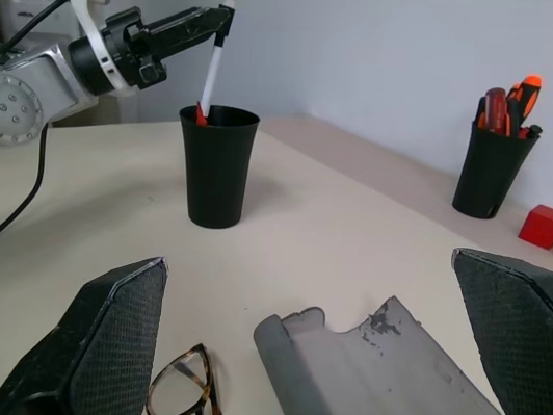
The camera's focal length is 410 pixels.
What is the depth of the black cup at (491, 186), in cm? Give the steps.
Actual size ≈ 11.0 cm
Endpoints: (483, 217), (504, 137)
Size in the image = √((504 − 483)² + (217 − 137)²) = 83 px
Distance = focal length × actual size ÷ size in the image = 410 × 11.0 ÷ 83 = 54.3 cm
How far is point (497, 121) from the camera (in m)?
0.496
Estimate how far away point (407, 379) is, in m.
0.293
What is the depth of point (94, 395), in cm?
6.3
